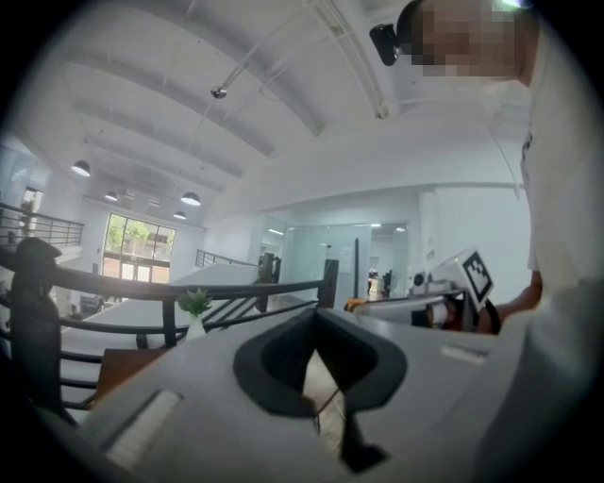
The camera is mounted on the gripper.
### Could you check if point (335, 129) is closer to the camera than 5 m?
Yes

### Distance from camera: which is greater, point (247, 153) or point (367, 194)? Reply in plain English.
I think point (247, 153).

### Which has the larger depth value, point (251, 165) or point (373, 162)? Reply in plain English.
The farther one is point (251, 165).

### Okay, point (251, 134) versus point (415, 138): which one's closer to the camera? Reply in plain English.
Closer: point (415, 138)

